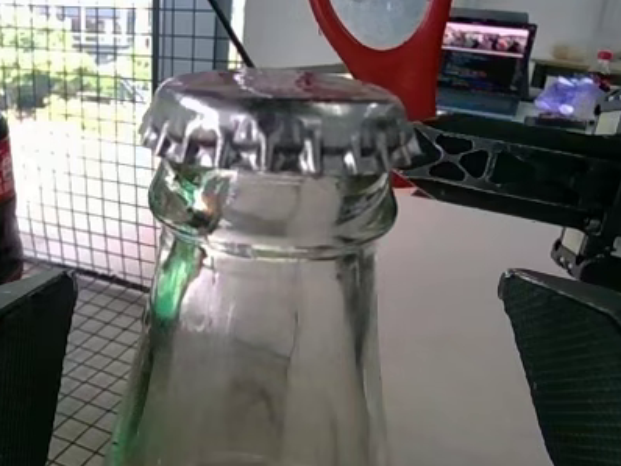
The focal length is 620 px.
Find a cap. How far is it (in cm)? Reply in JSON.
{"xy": [306, 141], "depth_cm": 7.4}
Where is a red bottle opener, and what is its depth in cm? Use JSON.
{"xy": [379, 52], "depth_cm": 16.3}
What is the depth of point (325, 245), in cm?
8.2
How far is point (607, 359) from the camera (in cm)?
7.2
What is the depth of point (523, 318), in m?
0.093
